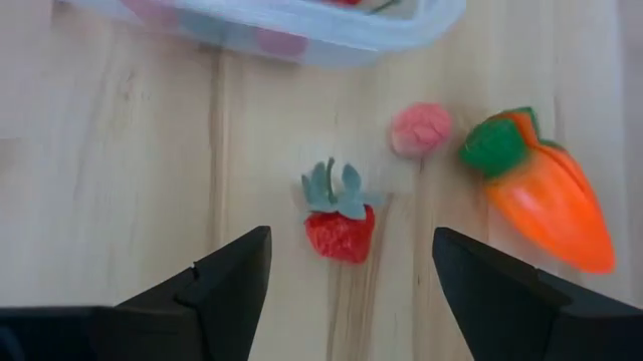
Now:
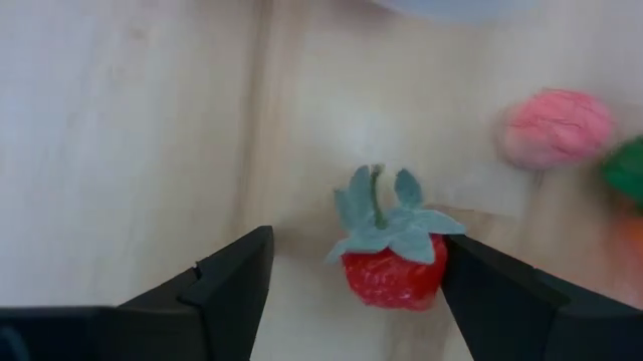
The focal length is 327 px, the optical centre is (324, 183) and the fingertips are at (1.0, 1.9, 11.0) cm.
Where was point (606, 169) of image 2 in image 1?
[461, 152]
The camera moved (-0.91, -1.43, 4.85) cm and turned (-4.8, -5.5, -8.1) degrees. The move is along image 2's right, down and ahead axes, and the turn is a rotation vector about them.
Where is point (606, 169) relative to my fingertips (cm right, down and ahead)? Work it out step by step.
In image 1: (461, 152)
Lens distortion: small
With the camera's turn undone = (461, 152) rotated by (4.8, 5.5, 8.1) degrees = (506, 145)
Parallax in x = 506 - 606 = -100 px
Pixels from centre = 506 - 324 = 182 px
Depth = (focal length * move right - pixels from centre * move ahead) / parallax = (327 * (-0.91) - 182 * 4.85) / (-100) = (-297.57 - 882.7) / (-100) = -1180.27 / (-100) = 11.8 cm
Right of the camera = (x - centre x) * depth / focal length = (606 - 324) * 11.8 / 327 = 10.2 cm
Down from the camera = (y - centre y) * depth / focal length = (169 - 183) * 11.8 / 327 = -0.5 cm
Offset = (right, down, depth) - fingertips = (10.2, -0.5, 11.8) - (1.0, 1.9, 11.0) = (9.2, -2.4, 0.8) cm
Would the fingertips close on that exact spot? no
